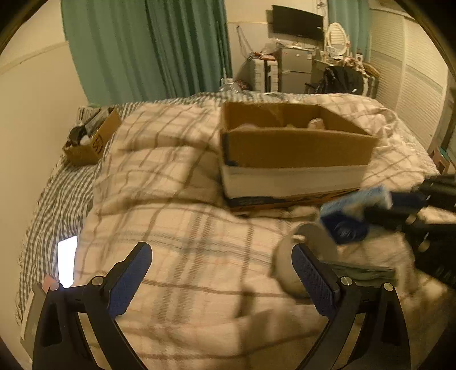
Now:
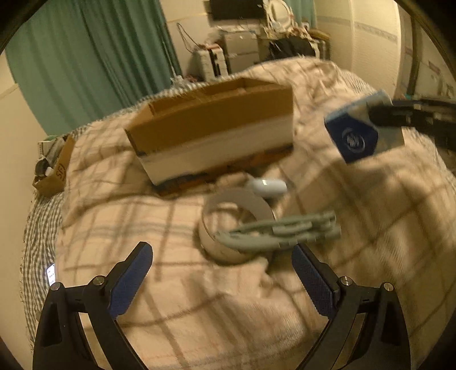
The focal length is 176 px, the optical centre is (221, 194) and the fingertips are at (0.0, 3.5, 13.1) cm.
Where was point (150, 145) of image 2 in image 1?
[244, 157]
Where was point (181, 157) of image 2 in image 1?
[271, 180]
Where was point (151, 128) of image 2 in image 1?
[250, 140]
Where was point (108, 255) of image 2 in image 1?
[176, 273]
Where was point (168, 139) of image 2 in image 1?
[267, 157]
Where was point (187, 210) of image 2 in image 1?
[265, 236]
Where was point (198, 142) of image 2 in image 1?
[291, 169]
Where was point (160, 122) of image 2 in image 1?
[261, 137]
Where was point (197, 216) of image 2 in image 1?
[274, 244]
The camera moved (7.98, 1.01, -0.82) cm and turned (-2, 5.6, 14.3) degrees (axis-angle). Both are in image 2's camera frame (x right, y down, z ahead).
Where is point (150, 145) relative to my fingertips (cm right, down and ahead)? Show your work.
Match in image 1: (244, 157)
Lens distortion: too large to triangulate
Depth ≈ 18.7 cm
Right of the camera ≈ -8.3 cm
Down from the camera ≈ -5.8 cm
From the fingertips = (right, down, depth) − fingertips = (-8.3, -5.8, 18.7) − (0.0, 3.5, 13.1) = (-8.3, -9.3, 5.6) cm
Between the fingers? no
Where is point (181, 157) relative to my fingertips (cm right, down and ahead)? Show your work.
Match in image 1: (271, 180)
Lens distortion: small
Without the rotation = (271, 180) rotated by (2, -5.6, -14.3) degrees = (248, 165)
Parallax in x = 248 − 181 = 67 px
Pixels from centre = 248 − 221 = 27 px
Depth = (focal length × move right − pixels from centre × move ahead) ÷ parallax = (176 × 7.98 − 27 × (-0.82)) ÷ 67 = (1404.48 − (-22.14)) ÷ 67 = 1426.62 ÷ 67 = 21.3 cm
Right of the camera ≈ -4.9 cm
Down from the camera ≈ -4.6 cm
From the fingertips = (right, down, depth) − fingertips = (-4.9, -4.6, 21.3) − (0.0, 3.5, 13.1) = (-4.9, -8.1, 8.2) cm
Between the fingers? no
